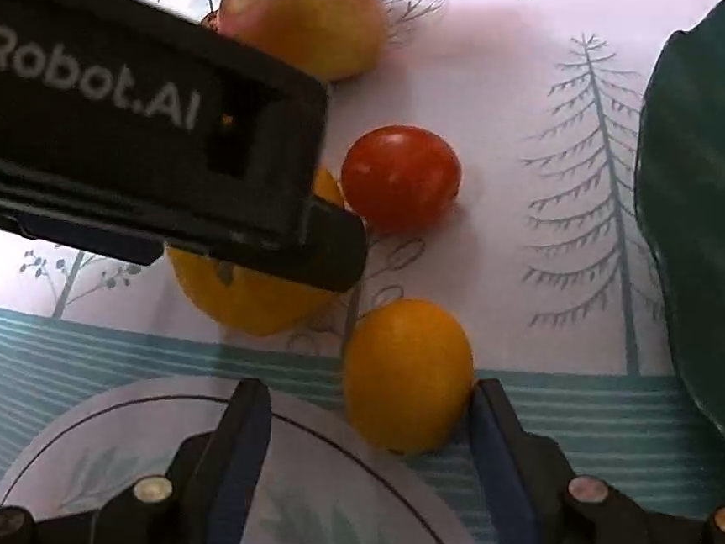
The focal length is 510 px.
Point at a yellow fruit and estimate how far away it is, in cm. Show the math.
Position in the image: (406, 359)
Edges: (408, 298), (408, 453)
Size in pixels = 453 - 298 = 155 px
Actual size ~ 3.6 cm
Depth = focal length * actual size / size in pixels = 510 * 3.6 / 155 = 11.8 cm
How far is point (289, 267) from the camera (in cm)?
10.3
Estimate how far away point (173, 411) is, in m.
0.149
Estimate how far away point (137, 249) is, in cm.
16.3
